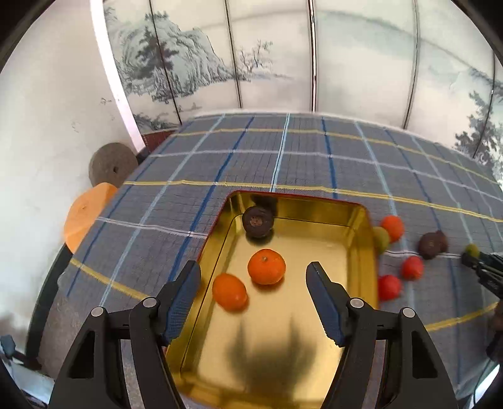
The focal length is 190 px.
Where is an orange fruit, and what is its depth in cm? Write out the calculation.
Position in the image: (266, 264)
Edges: (250, 275), (283, 259)
Apparent span = sqrt((283 - 250)^2 + (275 - 259)^2) = 37 px
Physical span: about 3.9 cm
Distance from the camera = focal length * physical span / apparent span = 190 * 3.9 / 37 = 20.0 cm
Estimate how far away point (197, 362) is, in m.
0.155
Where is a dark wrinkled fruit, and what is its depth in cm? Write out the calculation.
Position in the image: (257, 219)
Edges: (242, 217), (272, 227)
Apparent span = sqrt((272 - 242)^2 + (227 - 217)^2) = 32 px
Physical span: about 3.9 cm
Distance from the camera = focal length * physical span / apparent span = 190 * 3.9 / 32 = 23.2 cm
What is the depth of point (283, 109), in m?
0.924
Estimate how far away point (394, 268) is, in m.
0.194
